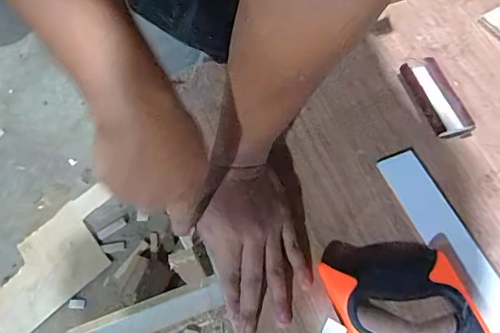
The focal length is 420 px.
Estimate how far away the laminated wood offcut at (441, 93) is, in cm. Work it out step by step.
Edge pixels: (409, 59), (460, 137)
Actual span ≈ 10.7 cm
Span in pixels = √((460 - 409)² + (137 - 59)²) = 93 px
Depth = focal length × actual span / span in pixels = 420 × 10.7 / 93 = 48.3 cm
